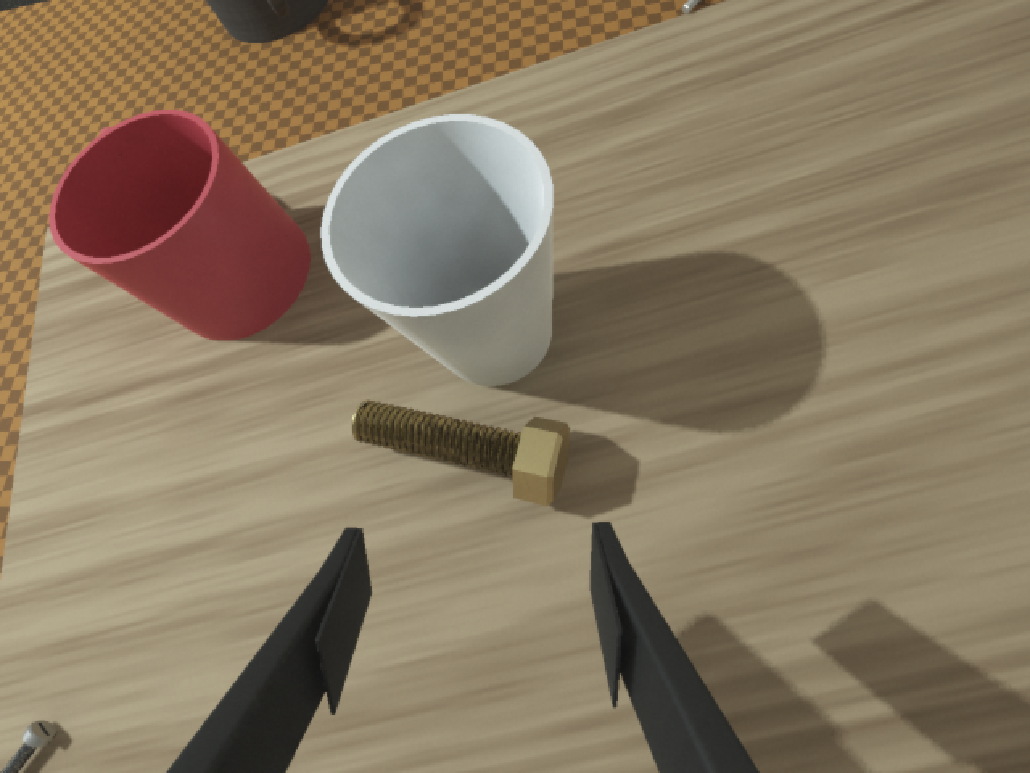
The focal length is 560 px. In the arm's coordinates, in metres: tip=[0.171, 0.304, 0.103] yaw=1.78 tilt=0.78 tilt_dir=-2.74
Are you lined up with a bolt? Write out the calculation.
Bolt: pixel (473, 445)
Spot straight below the gripper: (527, 570)
Error right in the image ≈ -0.017 m
Error up in the image ≈ 0.049 m
Image right, in the arm's axes = (cos(yaw), sin(yaw)) = (cos(1.78), sin(1.78)) = (-0.208, 0.978)
Image up, in the arm's axes = (-sin(yaw), cos(yaw)) = (-0.978, -0.208)
Move = error right × image right + error up × image up = -0.017 × (-0.208, 0.978) + 0.049 × (-0.978, -0.208) = (-0.044, -0.027) m
Goal = tip + move = (0.171, 0.304) + (-0.044, -0.027) = (0.127, 0.277) m
Distance to move = √((-0.044)² + (-0.027)²) = 0.052 m
Lined up (within 0.02 m)? 0.052 ≥ 0.02, so no
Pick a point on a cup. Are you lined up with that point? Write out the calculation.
Cup: pixel (451, 242)
Spot straight below the gripper: (527, 570)
Error right in the image ≈ -0.024 m
Error up in the image ≈ 0.140 m
Image right, in the arm's axes = (cos(yaw), sin(yaw)) = (cos(1.78), sin(1.78)) = (-0.208, 0.978)
Image up, in the arm's axes = (-sin(yaw), cos(yaw)) = (-0.978, -0.208)
Move = error right × image right + error up × image up = -0.024 × (-0.208, 0.978) + 0.140 × (-0.978, -0.208) = (-0.132, -0.053) m
Goal = tip + move = (0.171, 0.304) + (-0.132, -0.053) = (0.039, 0.251) m
Distance to move = √((-0.132)² + (-0.053)²) = 0.142 m
Lined up (within 0.02 m)? 0.142 ≥ 0.02, so no
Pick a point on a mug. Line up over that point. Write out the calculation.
Mug: pixel (205, 256)
Spot straight below the gripper: (527, 570)
Error right in the image ≈ -0.133 m
Error up in the image ≈ 0.136 m
Image right, in the arm's axes = (cos(yaw), sin(yaw)) = (cos(1.78), sin(1.78)) = (-0.208, 0.978)
Image up, in the arm's axes = (-sin(yaw), cos(yaw)) = (-0.978, -0.208)
Move = error right × image right + error up × image up = -0.133 × (-0.208, 0.978) + 0.136 × (-0.978, -0.208) = (-0.105, -0.158) m
Goal = tip + move = (0.171, 0.304) + (-0.105, -0.158) = (0.066, 0.146) m
Distance to move = √((-0.105)² + (-0.158)²) = 0.190 m
Lined up before the move (within 0.02 m)? 0.190 ≥ 0.02, so no
